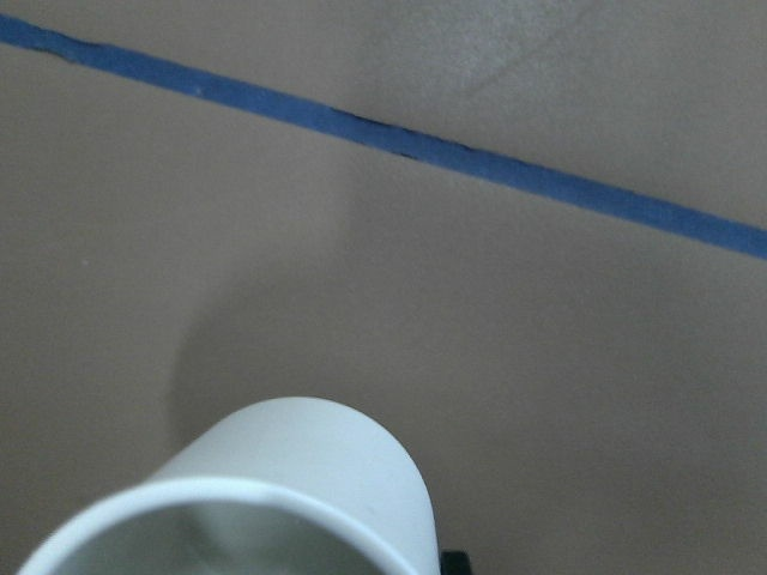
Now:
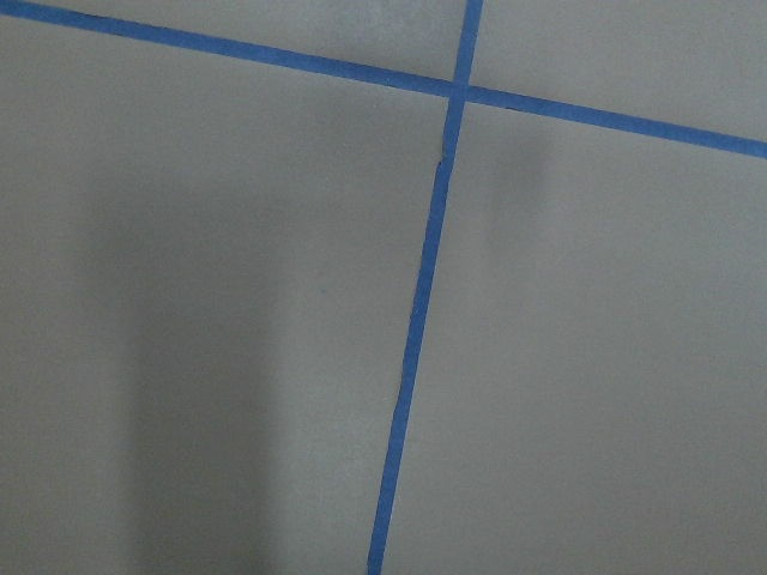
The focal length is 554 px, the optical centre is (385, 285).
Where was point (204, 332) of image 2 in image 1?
out of view
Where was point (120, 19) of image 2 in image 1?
[415, 131]
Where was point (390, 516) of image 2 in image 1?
out of view
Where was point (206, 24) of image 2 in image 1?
[560, 152]
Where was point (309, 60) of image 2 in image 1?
[733, 230]
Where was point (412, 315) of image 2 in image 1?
out of view
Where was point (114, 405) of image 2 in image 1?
out of view
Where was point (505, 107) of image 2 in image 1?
out of view
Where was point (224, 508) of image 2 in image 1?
out of view
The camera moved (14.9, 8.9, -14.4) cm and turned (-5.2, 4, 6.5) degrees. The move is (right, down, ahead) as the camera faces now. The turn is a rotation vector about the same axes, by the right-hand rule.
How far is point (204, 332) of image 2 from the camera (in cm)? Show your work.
Same point in image 1: out of view, so can't triangulate
Depth ≈ 35.0 cm
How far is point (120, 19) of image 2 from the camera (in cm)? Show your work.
Same point in image 1: (415, 131)
Lens distortion: small
With the camera's turn undone = (415, 131) rotated by (5.2, -4, -6.5) degrees = (356, 75)
Disparity in x = 356 - 120 = 236 px
Pixels from centre = 356 - 385 = -29 px
Depth = (focal length * move right - pixels from centre * move ahead) / disparity = (554 * 14.9 - (-29) * (-14.4)) / 236 = (8254.6 - 417.6) / 236 = 7837 / 236 = 33.2 cm
